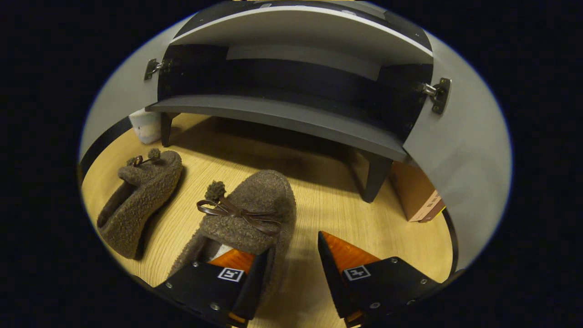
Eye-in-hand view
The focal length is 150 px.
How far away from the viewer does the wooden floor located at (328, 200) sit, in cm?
22
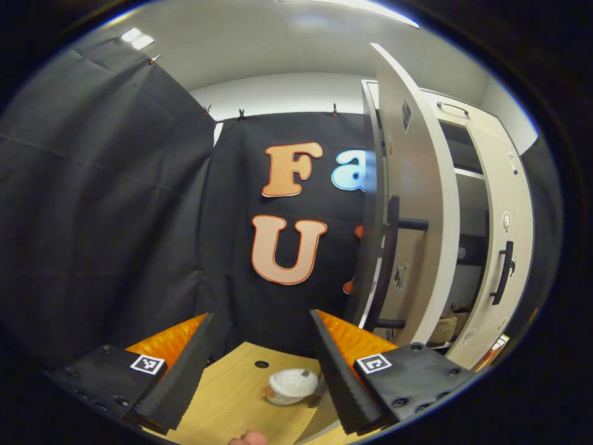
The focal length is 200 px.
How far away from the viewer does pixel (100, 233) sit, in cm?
44
